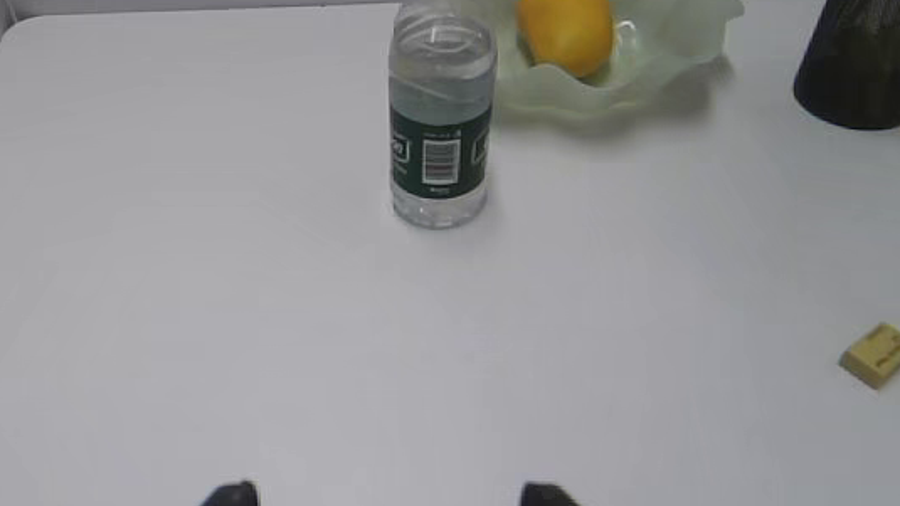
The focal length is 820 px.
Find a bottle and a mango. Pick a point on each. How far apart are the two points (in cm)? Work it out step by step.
Bottle: at (441, 108), depth ~ 44.5 cm
Mango: at (566, 15), depth ~ 57.9 cm
Offset across the image ~ 13.9 cm
Depth offset = 57.9 - 44.5 = 13.4 cm
Distance = sqrt(offset across the image**2 + depth offset**2) = sqrt(13.9**2 + 13.4**2) = 19.3 cm
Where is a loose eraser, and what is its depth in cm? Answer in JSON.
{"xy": [873, 353], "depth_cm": 41.5}
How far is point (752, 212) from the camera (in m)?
0.503
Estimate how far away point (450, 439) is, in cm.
40.2
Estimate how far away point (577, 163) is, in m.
0.541
